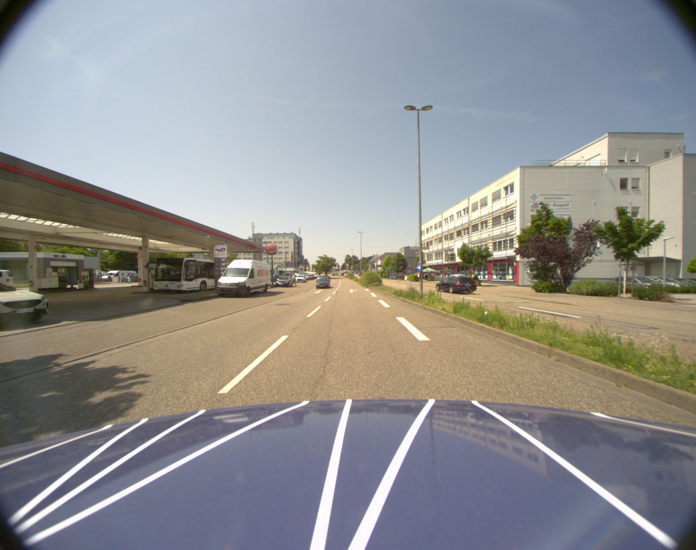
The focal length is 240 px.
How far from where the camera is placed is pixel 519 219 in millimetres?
29032

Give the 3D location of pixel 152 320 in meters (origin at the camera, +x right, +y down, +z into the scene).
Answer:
(-7.51, 1.63, 9.34)

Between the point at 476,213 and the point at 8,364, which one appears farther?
the point at 476,213

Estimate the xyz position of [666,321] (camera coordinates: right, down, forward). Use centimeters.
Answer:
(1151, 159, 886)

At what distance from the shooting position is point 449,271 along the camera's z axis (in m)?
48.7

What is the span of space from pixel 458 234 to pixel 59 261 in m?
62.2

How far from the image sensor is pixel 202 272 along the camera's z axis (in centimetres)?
2569

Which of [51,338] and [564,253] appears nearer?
[51,338]

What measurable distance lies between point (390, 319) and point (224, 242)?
23.3 meters

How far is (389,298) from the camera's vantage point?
16357mm

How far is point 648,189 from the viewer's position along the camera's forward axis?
29041 millimetres

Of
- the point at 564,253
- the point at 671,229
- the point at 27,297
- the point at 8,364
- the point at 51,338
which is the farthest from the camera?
the point at 671,229

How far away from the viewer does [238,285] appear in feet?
54.7

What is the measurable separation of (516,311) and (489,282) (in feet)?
88.7

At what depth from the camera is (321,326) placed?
798 centimetres

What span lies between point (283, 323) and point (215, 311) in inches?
188

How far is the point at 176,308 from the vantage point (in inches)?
482

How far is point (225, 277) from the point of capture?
684 inches

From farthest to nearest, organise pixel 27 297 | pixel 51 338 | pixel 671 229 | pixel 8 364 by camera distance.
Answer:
pixel 671 229 > pixel 27 297 > pixel 51 338 > pixel 8 364

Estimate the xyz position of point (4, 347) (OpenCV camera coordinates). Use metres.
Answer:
(-8.29, 1.67, 5.87)

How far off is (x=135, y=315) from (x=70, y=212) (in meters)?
8.14

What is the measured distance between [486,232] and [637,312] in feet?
90.6
